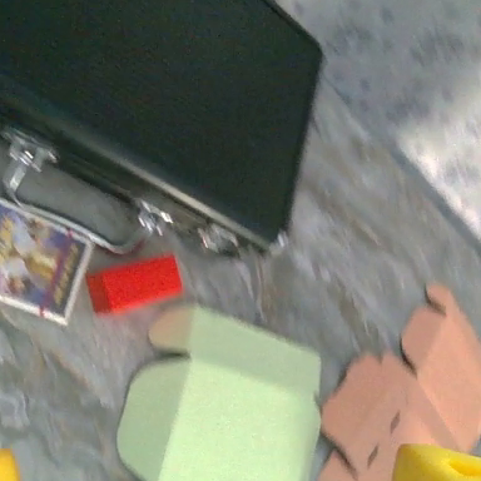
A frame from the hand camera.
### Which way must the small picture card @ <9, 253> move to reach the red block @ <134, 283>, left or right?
right

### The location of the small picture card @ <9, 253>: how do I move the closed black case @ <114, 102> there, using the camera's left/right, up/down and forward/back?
left 6.6 centimetres, down 9.4 centimetres, forward 0.1 centimetres

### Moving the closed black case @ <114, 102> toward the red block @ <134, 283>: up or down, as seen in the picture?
down

